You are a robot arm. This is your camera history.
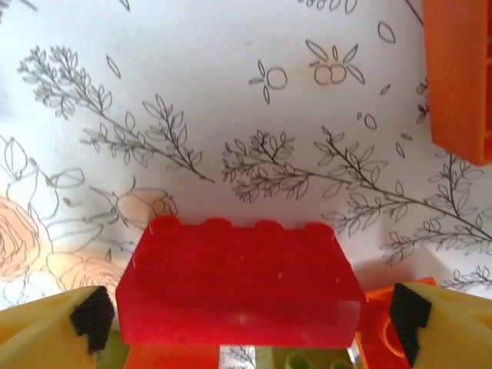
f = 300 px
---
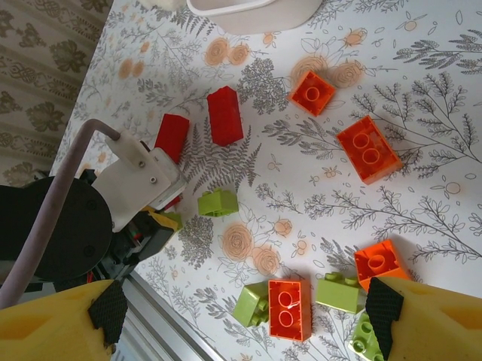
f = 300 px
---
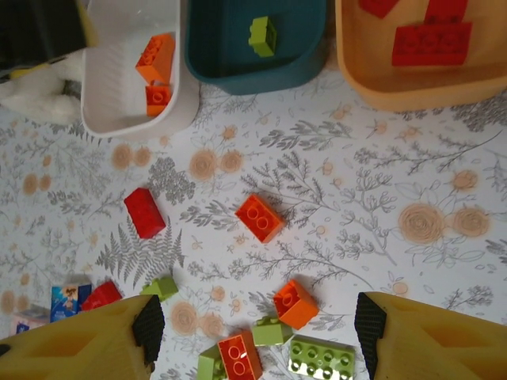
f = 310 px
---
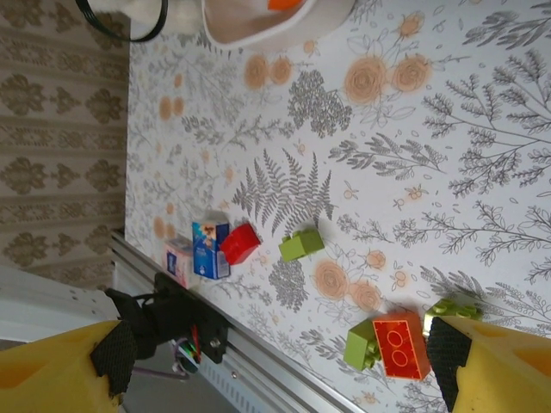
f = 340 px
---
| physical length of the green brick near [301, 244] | 4 centimetres |
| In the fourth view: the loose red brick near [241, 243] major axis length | 5 centimetres |
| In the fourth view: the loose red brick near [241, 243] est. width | 4 centimetres |
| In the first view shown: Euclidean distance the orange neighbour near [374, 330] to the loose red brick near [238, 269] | 6 centimetres |
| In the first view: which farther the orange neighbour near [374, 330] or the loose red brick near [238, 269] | the orange neighbour |
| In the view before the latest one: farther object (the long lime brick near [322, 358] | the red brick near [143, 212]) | the red brick |
